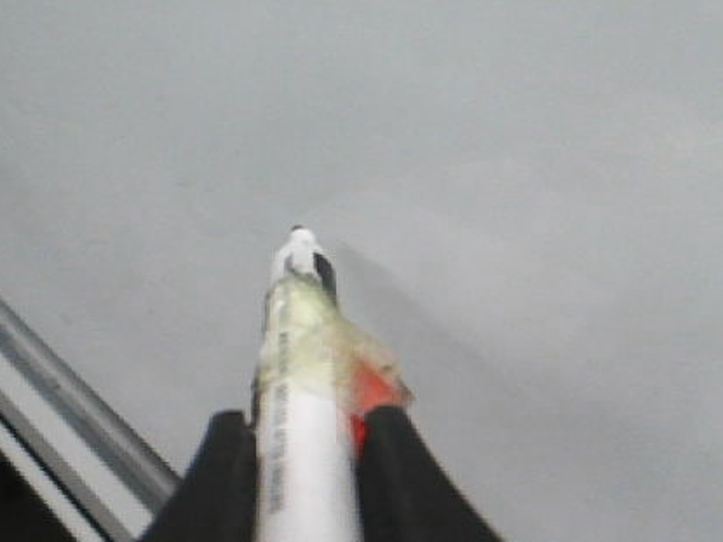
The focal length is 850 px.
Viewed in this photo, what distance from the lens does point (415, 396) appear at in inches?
9.37

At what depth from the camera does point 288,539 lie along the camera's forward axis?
0.088 meters

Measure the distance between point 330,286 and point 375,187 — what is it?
0.235 ft

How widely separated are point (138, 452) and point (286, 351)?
261 millimetres

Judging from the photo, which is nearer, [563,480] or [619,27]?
[619,27]

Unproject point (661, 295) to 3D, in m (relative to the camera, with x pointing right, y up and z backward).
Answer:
(0.061, -0.005, -0.180)

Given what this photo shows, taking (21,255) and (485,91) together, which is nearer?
(485,91)

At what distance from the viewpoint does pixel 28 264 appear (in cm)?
38.4

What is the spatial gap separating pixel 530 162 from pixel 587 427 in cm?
6.3

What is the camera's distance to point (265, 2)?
22.7cm

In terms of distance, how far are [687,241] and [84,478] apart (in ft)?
1.064

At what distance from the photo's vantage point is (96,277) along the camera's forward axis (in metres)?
0.343

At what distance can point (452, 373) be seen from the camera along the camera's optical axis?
0.742 ft

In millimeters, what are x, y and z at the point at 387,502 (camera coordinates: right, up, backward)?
(3, -24, -90)

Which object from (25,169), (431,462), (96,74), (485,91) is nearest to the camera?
(431,462)

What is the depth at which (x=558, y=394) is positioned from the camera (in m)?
0.205

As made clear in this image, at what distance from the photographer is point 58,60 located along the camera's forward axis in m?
0.311

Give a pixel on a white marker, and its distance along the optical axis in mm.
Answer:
(305,506), 92 mm
